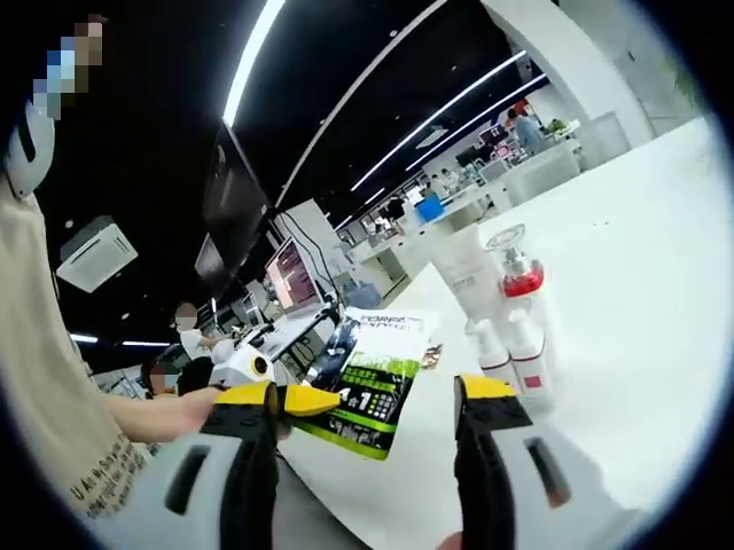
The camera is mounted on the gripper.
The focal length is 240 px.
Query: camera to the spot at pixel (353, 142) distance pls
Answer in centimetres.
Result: 378.3 centimetres
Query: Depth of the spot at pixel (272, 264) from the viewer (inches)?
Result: 35.0 inches
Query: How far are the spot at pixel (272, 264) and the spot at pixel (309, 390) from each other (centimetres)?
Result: 77.5 centimetres
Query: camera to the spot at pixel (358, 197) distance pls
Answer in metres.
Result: 5.668 metres
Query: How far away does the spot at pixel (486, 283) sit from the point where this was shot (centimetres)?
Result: 19.9 centimetres
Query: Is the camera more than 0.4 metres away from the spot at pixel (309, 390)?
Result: No
